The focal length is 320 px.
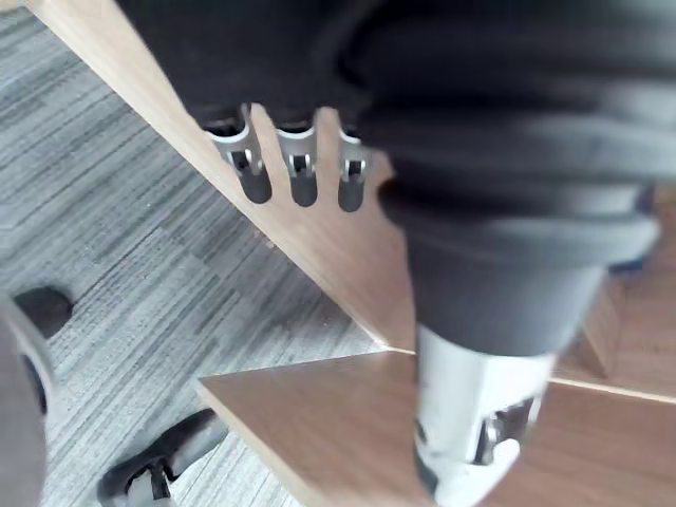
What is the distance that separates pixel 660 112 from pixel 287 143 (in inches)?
5.29

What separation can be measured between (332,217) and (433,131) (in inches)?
22.88

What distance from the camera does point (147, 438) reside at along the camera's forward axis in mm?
477

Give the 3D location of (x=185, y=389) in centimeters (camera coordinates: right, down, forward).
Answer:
(-25.8, 20.5, 51.1)

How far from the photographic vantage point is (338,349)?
68.5cm

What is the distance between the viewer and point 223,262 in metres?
0.558

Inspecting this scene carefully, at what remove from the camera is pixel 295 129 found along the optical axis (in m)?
0.137

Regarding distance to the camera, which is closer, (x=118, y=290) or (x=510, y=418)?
(x=510, y=418)

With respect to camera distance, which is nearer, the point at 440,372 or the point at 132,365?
the point at 440,372

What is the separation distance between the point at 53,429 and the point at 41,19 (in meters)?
0.562

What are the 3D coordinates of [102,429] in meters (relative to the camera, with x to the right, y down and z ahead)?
(-0.344, 0.238, 0.447)

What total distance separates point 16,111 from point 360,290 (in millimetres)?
588

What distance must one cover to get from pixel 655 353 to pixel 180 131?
2.419 feet

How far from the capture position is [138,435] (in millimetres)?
471

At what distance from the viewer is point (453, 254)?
0.179 feet

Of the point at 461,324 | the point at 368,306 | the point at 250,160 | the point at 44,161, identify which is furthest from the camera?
the point at 368,306

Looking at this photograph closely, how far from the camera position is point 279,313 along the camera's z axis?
0.612m

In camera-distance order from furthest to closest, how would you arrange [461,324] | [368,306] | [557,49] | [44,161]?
[368,306], [44,161], [461,324], [557,49]

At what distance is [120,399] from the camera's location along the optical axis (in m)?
0.462

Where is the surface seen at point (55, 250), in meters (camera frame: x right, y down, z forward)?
(-0.396, -0.015, 0.432)

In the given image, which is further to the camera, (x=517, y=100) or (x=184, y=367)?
(x=184, y=367)

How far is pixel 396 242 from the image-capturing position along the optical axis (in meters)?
0.725

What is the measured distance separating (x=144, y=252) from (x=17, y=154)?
0.194 m
